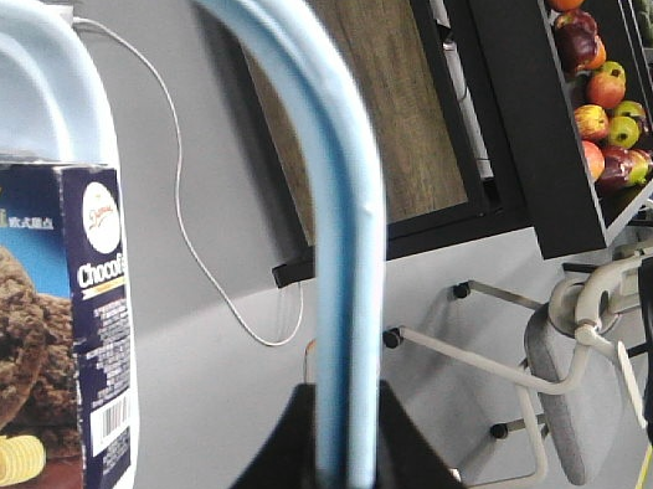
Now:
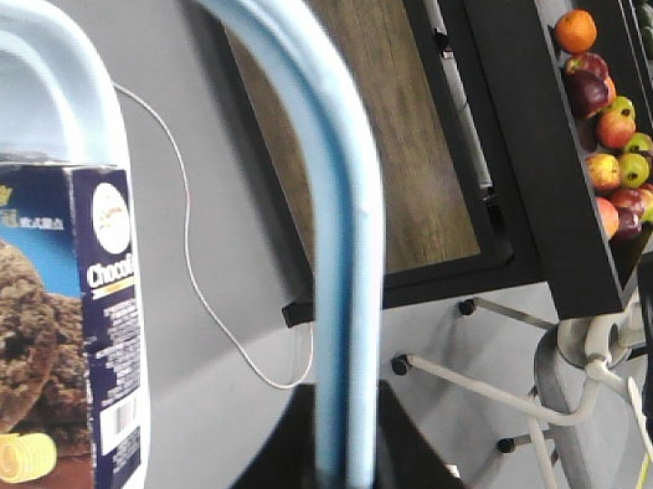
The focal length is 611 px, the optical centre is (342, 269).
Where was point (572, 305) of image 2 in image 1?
[557, 245]
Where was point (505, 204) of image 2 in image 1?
[493, 150]
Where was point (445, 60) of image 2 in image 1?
[434, 4]
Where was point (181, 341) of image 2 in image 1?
[170, 288]
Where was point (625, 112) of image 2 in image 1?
[614, 72]
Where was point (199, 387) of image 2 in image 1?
[186, 335]
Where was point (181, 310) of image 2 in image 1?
[171, 258]
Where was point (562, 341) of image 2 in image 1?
[553, 311]
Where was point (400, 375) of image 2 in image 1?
[391, 348]
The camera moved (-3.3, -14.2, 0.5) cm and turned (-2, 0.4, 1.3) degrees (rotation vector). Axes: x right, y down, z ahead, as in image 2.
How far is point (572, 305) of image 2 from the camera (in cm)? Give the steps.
Same point in image 1: (557, 245)
Lens distortion: small
With the camera's turn undone = (557, 245) rotated by (2, -0.4, -1.3) degrees = (552, 219)
Shift in y = 219 - 305 = -86 px
Pixels from centre = 219 - 269 = -50 px
Depth = (focal length * move down - pixels from centre * move ahead) / shift = (611 * (-14.2) - (-50) * 0.5) / (-86) = (-8676.2 - (-25)) / (-86) = -8651.2 / (-86) = 100.6 cm
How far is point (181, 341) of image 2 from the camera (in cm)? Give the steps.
Same point in image 1: (170, 288)
Lens distortion: small
With the camera's turn undone = (170, 288) rotated by (2, -0.4, -1.3) degrees = (166, 271)
Shift in y = 271 - 341 = -70 px
Pixels from centre = 271 - 269 = 2 px
Depth = (focal length * move down - pixels from centre * move ahead) / shift = (611 * (-14.2) - 2 * 0.5) / (-70) = (-8676.2 - 1) / (-70) = -8677.2 / (-70) = 124.0 cm
